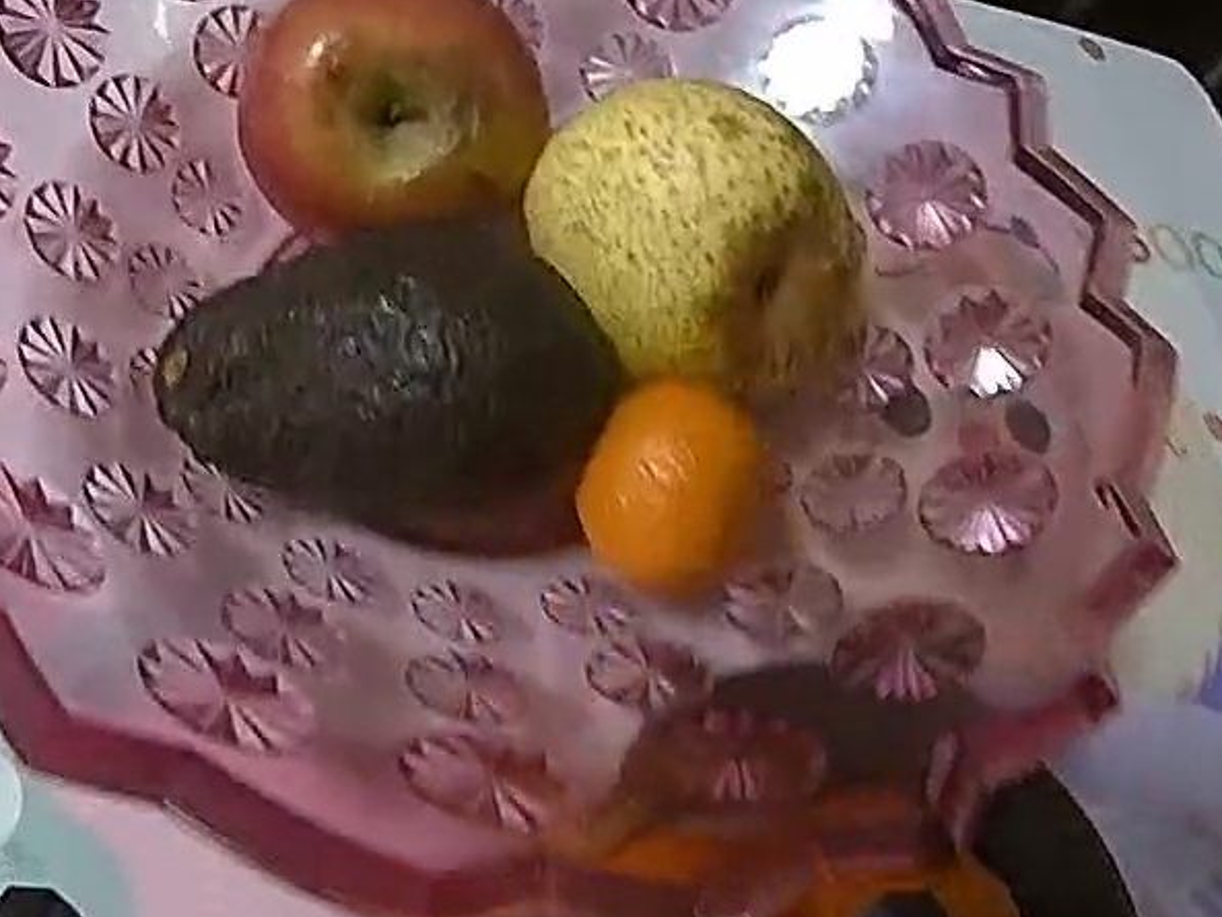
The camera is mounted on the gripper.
distance between the pink scalloped plate at (7, 188) and the dark avocado at (419, 384): 9.7 centimeters
the dark avocado at (419, 384) - width: 7.5 centimeters
